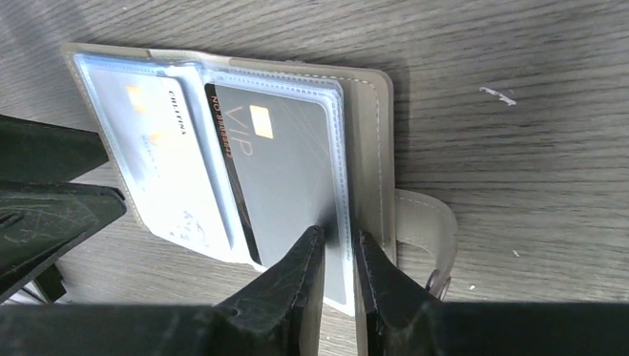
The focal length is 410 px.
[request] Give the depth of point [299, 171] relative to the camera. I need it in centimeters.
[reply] Approx. 14.4 cm.
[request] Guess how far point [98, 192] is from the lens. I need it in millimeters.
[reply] Approx. 179 mm.
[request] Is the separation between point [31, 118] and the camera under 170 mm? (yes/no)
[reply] No.
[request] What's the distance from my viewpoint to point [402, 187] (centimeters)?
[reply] Approx. 13.6 cm.
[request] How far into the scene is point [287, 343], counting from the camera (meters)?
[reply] Approx. 0.066 m.
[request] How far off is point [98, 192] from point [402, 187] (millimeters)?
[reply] Approx. 127 mm.
